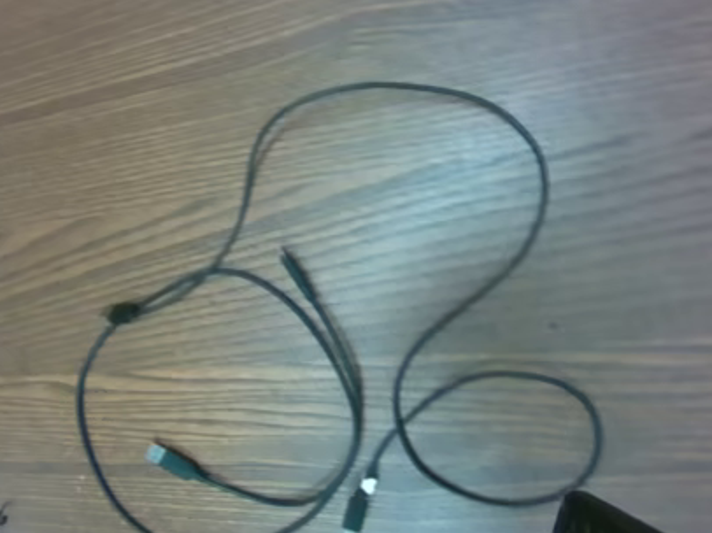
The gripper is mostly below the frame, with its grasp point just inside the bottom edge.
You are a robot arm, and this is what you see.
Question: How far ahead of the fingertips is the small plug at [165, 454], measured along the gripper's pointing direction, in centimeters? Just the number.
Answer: 26.6

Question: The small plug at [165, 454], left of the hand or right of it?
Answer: left

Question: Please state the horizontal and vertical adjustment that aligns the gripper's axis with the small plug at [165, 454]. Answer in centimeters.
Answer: left 8.6, then down 20.2

